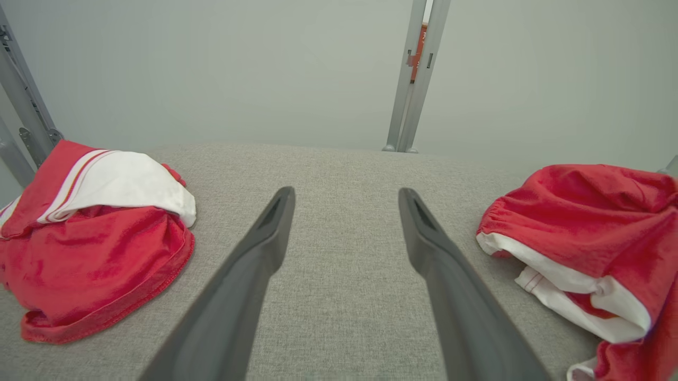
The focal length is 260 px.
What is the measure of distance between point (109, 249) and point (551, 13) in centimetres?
88.7

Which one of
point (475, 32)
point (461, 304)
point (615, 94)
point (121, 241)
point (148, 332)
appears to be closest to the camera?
point (461, 304)

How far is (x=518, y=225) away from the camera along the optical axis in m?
0.231

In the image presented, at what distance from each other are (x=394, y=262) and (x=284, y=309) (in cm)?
10.8

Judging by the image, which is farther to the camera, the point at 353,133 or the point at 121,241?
the point at 353,133

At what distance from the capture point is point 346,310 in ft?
0.673

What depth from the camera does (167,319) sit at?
190 mm

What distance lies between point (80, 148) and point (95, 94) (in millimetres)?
593

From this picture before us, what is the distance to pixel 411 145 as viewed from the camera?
0.760 meters

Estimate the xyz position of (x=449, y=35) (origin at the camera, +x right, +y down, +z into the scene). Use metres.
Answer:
(0.264, -0.345, 0.602)

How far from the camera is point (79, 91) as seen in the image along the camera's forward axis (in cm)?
65.7

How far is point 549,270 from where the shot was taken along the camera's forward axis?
0.671 feet

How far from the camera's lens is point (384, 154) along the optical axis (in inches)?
17.58

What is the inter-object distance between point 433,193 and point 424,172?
0.059 meters

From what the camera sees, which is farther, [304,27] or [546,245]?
[304,27]

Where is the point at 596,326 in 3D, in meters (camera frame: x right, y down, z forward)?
(0.205, 0.116, 0.193)

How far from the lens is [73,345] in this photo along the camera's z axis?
6.68 inches

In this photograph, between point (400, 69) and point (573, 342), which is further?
point (400, 69)

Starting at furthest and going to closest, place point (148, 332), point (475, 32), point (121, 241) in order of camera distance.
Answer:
1. point (475, 32)
2. point (121, 241)
3. point (148, 332)

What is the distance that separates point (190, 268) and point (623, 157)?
1.174 m

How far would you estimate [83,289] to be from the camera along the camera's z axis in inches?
7.11

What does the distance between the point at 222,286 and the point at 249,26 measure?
678 mm

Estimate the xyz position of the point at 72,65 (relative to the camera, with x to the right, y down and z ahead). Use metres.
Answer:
(-0.673, -0.296, 0.620)
